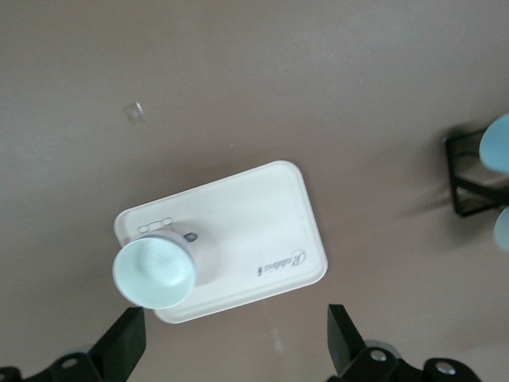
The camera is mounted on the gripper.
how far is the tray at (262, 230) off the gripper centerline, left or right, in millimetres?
right 18

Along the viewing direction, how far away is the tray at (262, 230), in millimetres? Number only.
498

